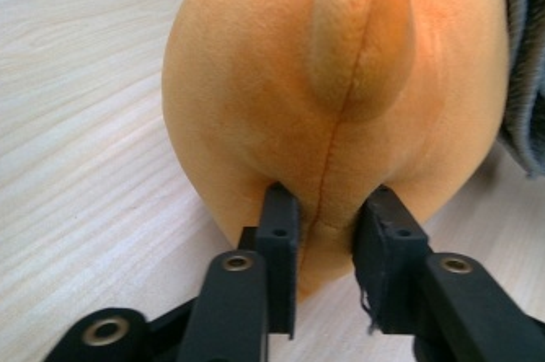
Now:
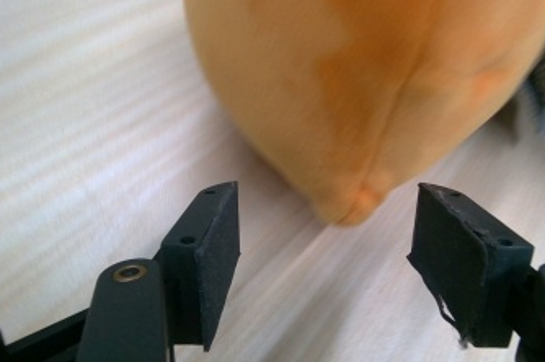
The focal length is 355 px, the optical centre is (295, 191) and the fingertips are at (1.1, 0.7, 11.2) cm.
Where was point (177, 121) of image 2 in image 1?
[173, 200]
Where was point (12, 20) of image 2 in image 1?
[34, 118]
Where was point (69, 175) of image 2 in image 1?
[81, 257]
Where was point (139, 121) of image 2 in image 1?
[139, 203]
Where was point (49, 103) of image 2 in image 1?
[65, 191]
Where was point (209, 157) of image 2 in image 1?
[202, 232]
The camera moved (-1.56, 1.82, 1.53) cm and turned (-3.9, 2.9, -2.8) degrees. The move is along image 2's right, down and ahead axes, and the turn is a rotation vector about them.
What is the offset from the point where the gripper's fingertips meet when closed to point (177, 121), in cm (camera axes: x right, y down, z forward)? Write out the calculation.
In image 1: (173, 200)
Lens distortion: small
Without the rotation = (173, 200) rotated by (3.9, -2.9, 2.8) degrees = (153, 169)
Shift in y = 169 - 121 = 48 px
Pixels from centre = 169 - 191 = -22 px
Depth = (focal length * move down - pixels from centre * move ahead) / shift = (355 * 1.82 - (-22) * 1.53) / 48 = (646.1 - (-33.66)) / 48 = 679.76 / 48 = 14.2 cm
Right of the camera = (x - centre x) * depth / focal length = (177 - 295) * 14.2 / 355 = -4.7 cm
Down from the camera = (y - centre y) * depth / focal length = (121 - 191) * 14.2 / 355 = -2.8 cm
Offset = (right, down, depth) - fingertips = (-4.7, -2.8, 14.2) - (1.1, 0.7, 11.2) = (-5.8, -3.5, 3.0) cm
Between the fingers? no
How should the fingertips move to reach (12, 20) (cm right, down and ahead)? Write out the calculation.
In image 1: (34, 118)
Lens distortion: small
Without the rotation = (34, 118) rotated by (3.9, -2.9, 2.8) degrees = (5, 75)
Shift in y = 75 - 20 = 55 px
Pixels from centre = 75 - 191 = -116 px
Depth = (focal length * move down - pixels from centre * move ahead) / shift = (355 * 1.82 - (-116) * 1.53) / 55 = (646.1 - (-177.48)) / 55 = 823.58 / 55 = 15.0 cm
Right of the camera ≈ -12.1 cm
Down from the camera ≈ -7.3 cm
Offset = (right, down, depth) - fingertips = (-12.1, -7.3, 15.0) - (1.1, 0.7, 11.2) = (-13.2, -8.0, 3.8) cm
Between the fingers? no
